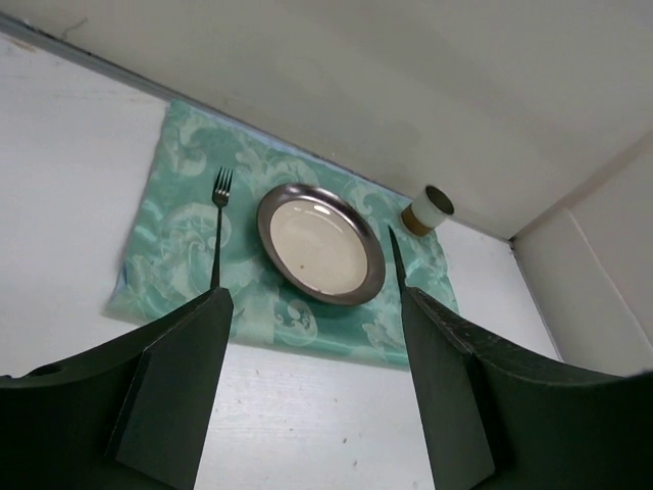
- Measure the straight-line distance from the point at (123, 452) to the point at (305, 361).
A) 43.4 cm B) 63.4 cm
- A
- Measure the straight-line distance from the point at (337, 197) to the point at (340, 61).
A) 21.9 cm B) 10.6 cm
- A
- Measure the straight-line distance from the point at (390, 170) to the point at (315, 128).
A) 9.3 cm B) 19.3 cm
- B
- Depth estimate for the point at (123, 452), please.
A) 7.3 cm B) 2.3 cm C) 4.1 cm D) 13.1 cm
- A
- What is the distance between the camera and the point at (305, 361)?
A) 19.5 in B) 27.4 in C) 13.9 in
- A
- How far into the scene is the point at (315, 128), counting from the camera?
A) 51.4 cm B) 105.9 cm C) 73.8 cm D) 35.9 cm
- C
